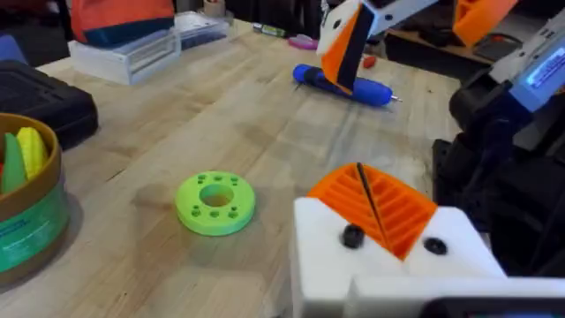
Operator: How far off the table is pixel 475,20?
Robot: 24.7 cm
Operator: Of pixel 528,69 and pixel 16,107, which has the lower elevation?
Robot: pixel 16,107
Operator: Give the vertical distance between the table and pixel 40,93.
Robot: 6.1 cm
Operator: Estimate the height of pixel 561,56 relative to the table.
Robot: 20.4 cm
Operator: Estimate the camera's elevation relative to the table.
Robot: 28.0 cm
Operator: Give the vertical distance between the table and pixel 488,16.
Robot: 25.0 cm
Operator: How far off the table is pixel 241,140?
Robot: 0.0 cm
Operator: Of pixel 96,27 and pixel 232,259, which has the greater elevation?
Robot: pixel 96,27
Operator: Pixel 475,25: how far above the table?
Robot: 24.4 cm
